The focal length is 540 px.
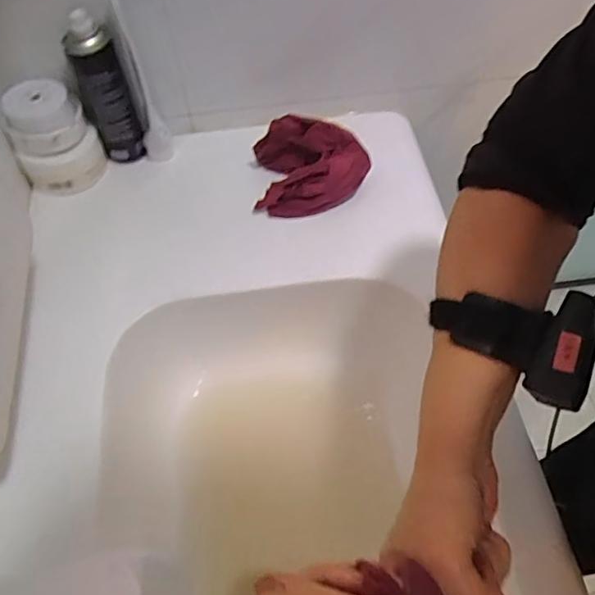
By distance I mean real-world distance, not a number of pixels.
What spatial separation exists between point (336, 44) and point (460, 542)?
586 mm

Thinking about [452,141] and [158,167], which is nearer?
[158,167]

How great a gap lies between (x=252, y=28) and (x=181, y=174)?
0.188 metres

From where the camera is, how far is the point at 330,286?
59.0cm

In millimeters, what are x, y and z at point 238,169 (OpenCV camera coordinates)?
(-74, -161, 686)

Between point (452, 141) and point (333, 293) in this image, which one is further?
point (452, 141)

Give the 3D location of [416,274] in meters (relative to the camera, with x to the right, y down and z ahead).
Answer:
(0.128, -0.024, 0.586)

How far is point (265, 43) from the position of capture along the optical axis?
65.2 centimetres

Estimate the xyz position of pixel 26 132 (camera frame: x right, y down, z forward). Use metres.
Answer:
(-0.298, -0.181, 0.598)

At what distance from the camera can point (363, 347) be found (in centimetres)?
64.2

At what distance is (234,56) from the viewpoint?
25.85 inches

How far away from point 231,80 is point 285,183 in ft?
0.546

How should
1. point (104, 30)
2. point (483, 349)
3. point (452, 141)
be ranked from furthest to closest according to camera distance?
point (452, 141), point (104, 30), point (483, 349)

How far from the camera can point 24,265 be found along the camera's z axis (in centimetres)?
54.5

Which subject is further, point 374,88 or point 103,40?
point 374,88

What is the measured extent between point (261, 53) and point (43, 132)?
10.59 inches

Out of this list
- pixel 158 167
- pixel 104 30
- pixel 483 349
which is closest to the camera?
pixel 483 349

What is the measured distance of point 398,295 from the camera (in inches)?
23.89

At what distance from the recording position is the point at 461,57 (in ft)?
2.341

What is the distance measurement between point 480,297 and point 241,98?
47.8cm

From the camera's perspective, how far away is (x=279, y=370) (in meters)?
0.636

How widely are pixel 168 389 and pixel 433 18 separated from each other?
55.1 cm

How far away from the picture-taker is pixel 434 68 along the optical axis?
722 millimetres
